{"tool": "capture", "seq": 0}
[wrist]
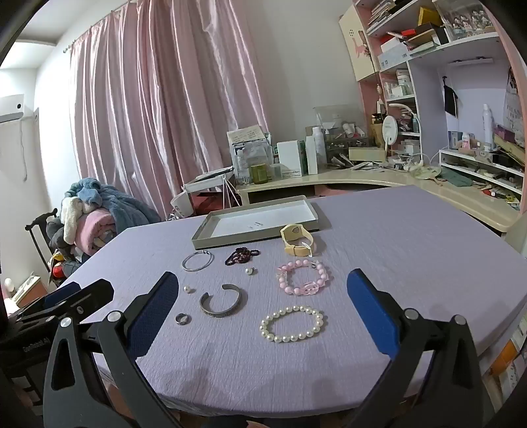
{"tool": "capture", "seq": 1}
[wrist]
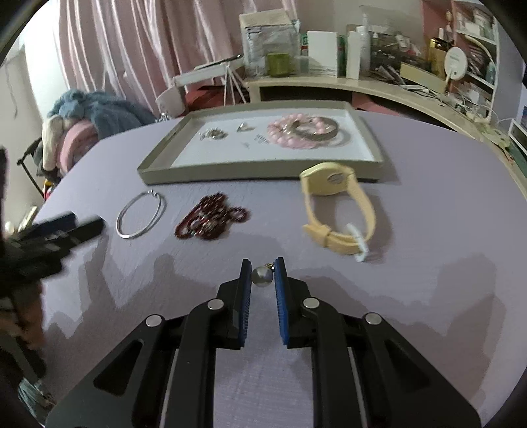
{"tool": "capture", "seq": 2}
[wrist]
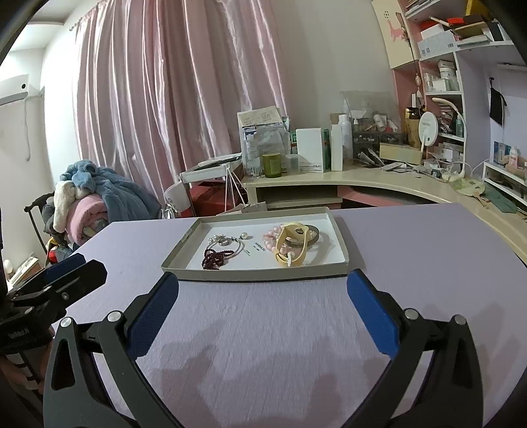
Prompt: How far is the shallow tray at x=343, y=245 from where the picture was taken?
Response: 0.297 meters.

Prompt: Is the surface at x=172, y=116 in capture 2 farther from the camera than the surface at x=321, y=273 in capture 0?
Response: Yep.

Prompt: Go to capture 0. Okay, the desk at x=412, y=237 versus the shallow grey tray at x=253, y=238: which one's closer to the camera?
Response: The desk.

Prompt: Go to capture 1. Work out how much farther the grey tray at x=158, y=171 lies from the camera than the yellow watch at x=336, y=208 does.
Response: 0.042 meters.

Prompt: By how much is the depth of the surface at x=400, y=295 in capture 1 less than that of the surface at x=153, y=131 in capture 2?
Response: 0.908 meters.

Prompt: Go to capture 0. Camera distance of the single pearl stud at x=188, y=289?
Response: 0.316 meters.

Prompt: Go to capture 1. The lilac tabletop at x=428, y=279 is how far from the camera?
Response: 0.117 meters.

